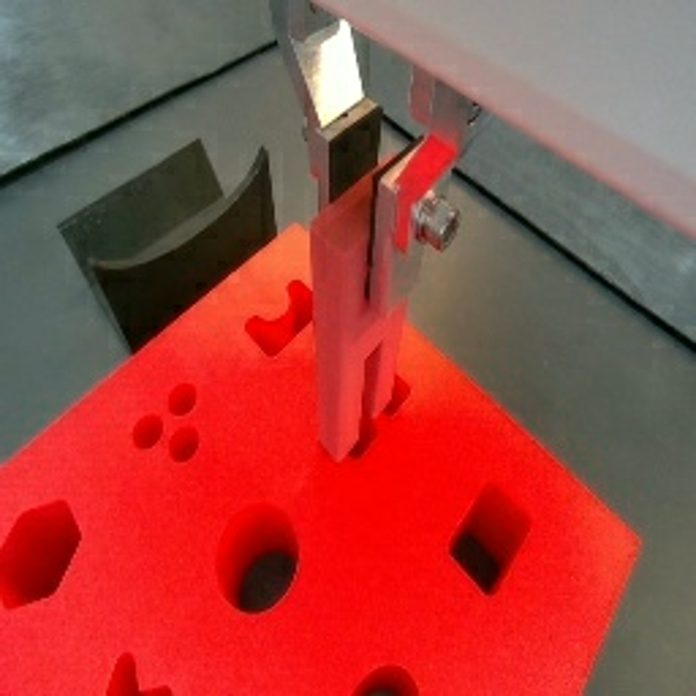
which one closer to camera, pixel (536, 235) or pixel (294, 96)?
pixel (536, 235)
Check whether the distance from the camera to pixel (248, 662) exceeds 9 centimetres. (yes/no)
Yes
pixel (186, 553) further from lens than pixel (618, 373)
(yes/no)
No
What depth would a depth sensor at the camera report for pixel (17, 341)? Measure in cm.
29.7
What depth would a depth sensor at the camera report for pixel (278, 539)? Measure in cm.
21.0
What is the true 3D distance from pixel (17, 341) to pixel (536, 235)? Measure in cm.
39.7
